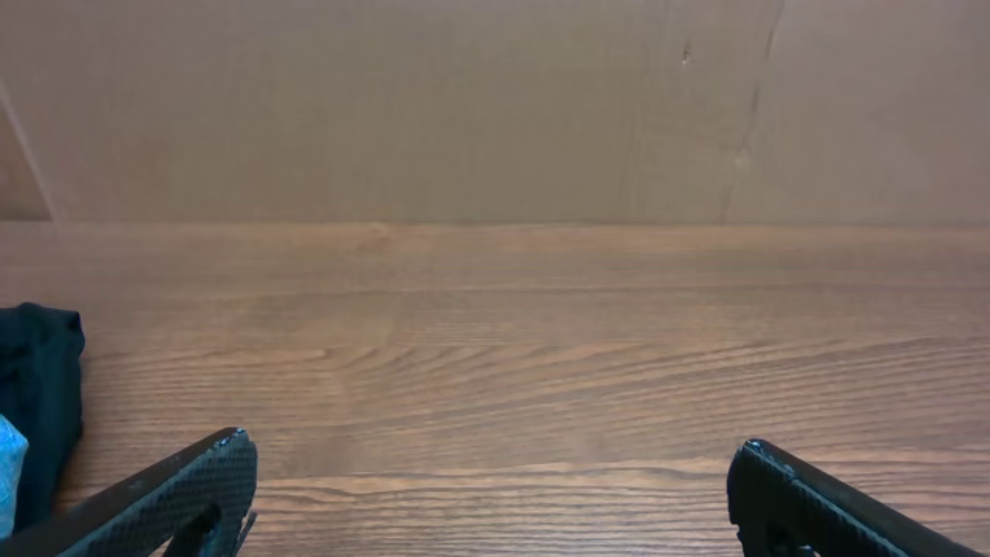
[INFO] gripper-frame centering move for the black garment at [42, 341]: 270 millimetres to the left, 91 millimetres down
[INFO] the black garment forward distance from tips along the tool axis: 178 millimetres
